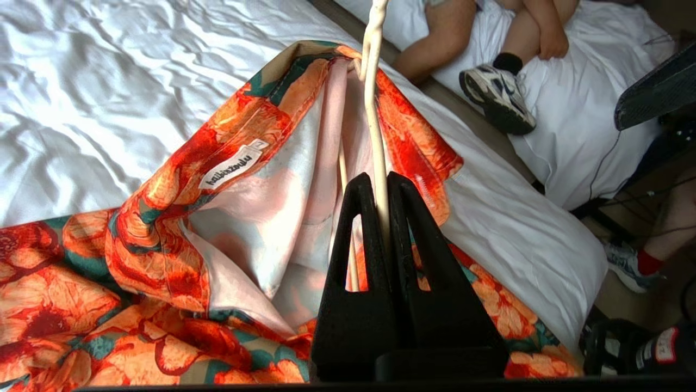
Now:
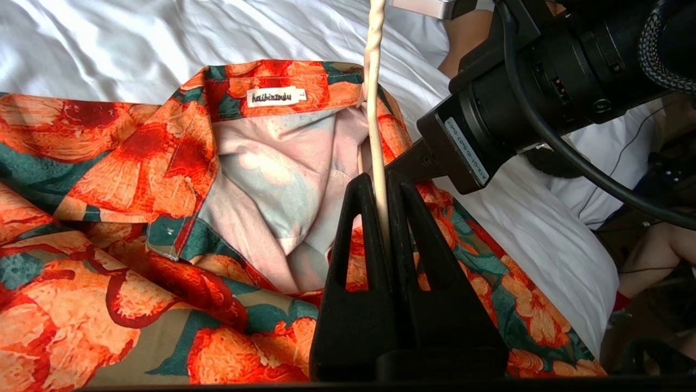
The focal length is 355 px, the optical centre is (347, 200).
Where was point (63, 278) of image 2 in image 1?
[127, 349]
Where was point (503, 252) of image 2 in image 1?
[472, 261]
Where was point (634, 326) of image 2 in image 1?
[671, 286]
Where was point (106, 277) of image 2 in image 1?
[153, 345]
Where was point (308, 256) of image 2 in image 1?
[297, 297]
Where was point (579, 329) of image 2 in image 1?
[549, 318]
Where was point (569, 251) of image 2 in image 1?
[546, 245]
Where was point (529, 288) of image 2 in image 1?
[497, 290]
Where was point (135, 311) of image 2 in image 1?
[174, 365]
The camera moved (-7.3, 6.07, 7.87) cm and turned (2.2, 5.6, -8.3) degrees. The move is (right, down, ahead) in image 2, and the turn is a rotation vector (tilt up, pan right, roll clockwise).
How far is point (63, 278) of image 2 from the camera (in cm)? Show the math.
Match in image 1: (127, 349)
Lens distortion: small
Corrected for the turn = (127, 349) rotated by (-2.2, -5.6, 8.3) degrees = (49, 338)
Shift in y = 338 - 278 = 60 px
Pixels from centre = 338 - 200 = 138 px
Depth = (focal length * move down - pixels from centre * move ahead) / shift = (355 * 6.07 - 138 * 7.87) / 60 = (2154.85 - 1086.06) / 60 = 1068.79 / 60 = 17.8 cm
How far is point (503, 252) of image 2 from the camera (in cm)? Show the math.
Match in image 1: (472, 261)
Lens distortion: small
Corrected for the turn = (472, 261) rotated by (-2.2, -5.6, 8.3) degrees = (424, 288)
Shift in x = 424 - 503 = -79 px
Pixels from centre = 424 - 347 = 77 px
Depth = (focal length * move right - pixels from centre * move ahead) / shift = (355 * (-7.3) - 77 * 7.87) / (-79) = (-2591.5 - 605.99) / (-79) = -3197.49 / (-79) = 40.5 cm
